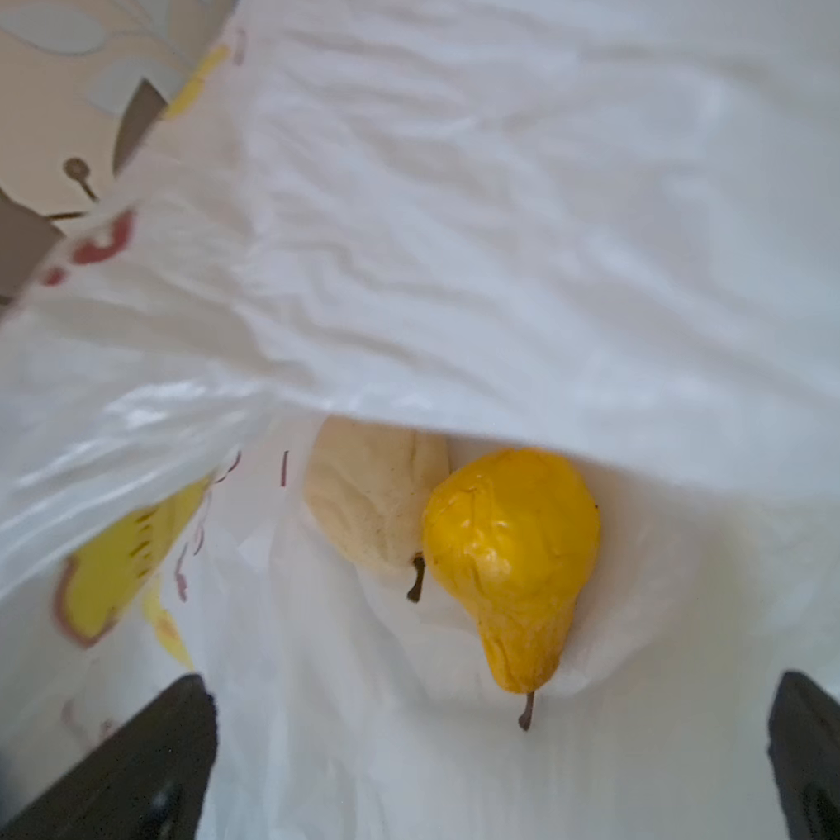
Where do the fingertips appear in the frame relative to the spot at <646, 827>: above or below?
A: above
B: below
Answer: A
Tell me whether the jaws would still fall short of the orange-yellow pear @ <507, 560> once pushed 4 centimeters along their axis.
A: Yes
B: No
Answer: A
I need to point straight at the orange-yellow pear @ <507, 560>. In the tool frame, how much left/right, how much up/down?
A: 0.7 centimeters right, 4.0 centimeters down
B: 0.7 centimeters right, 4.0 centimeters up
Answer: A
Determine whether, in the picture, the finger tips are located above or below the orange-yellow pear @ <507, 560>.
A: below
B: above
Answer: A
